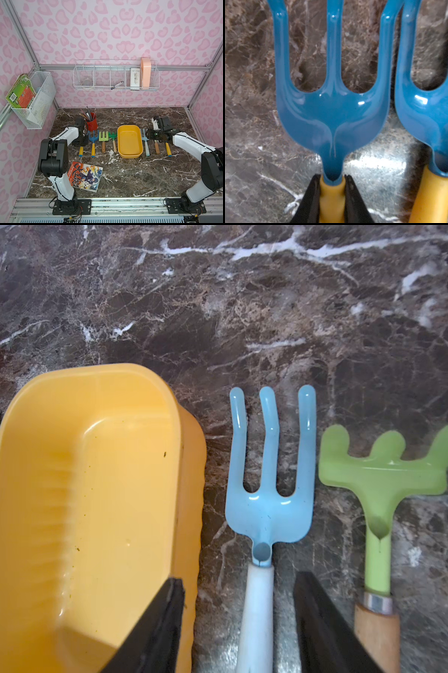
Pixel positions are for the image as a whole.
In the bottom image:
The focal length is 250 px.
Please estimate the fingertips' distance from the pale-blue rake seen at (268, 505).
9.0 centimetres
